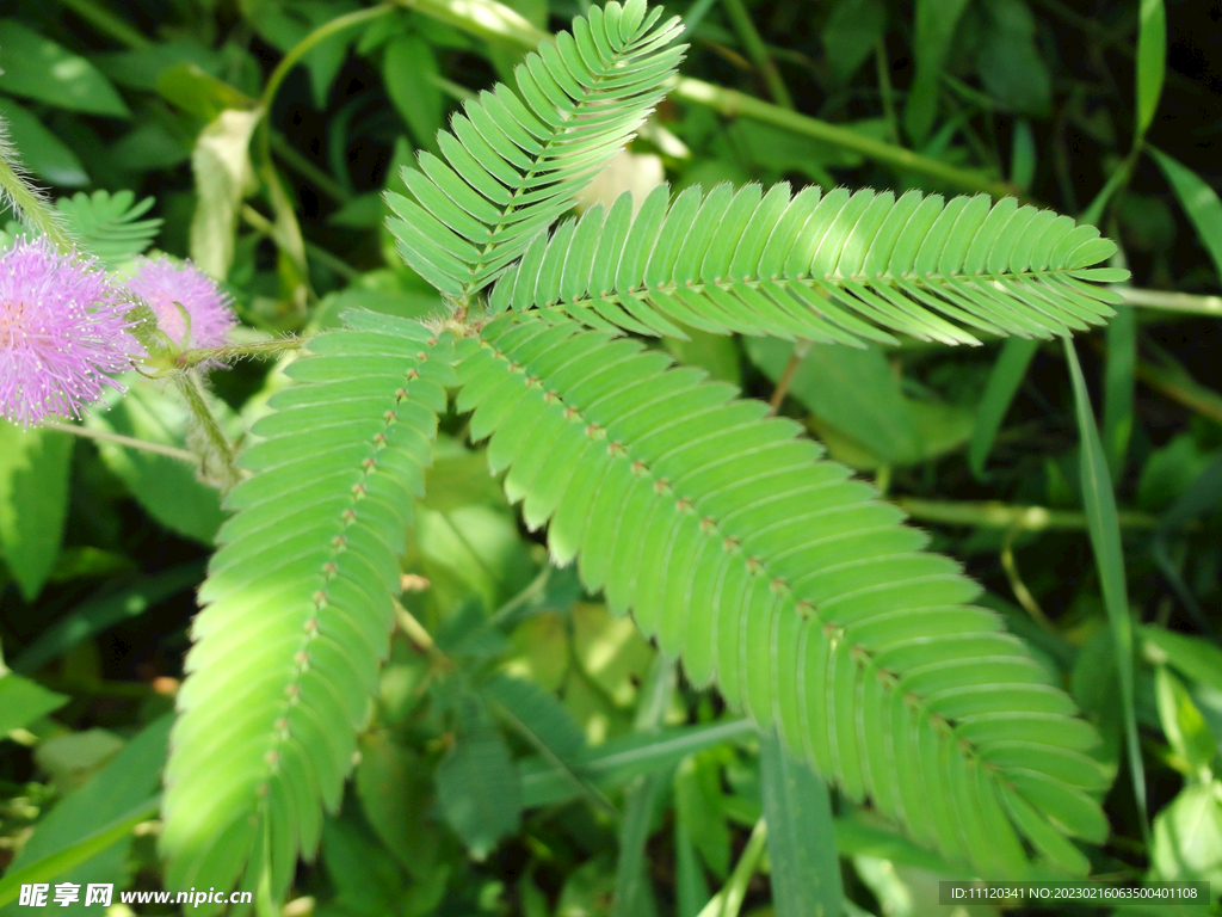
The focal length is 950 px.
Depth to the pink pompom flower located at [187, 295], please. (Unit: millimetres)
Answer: ~90 millimetres.
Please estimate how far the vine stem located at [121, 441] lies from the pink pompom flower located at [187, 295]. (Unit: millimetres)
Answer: ~15 millimetres.
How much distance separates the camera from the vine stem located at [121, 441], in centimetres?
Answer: ~9.1 centimetres.
